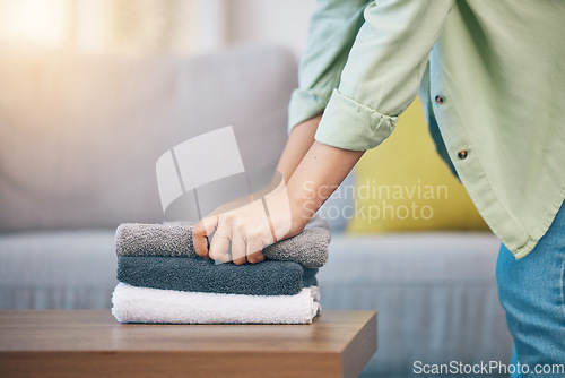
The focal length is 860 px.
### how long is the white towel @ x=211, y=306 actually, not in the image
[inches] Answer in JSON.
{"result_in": 9.2}

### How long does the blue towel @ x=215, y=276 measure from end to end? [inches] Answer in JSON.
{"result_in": 8.9}

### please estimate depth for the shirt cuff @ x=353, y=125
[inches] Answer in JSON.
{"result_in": 38.6}

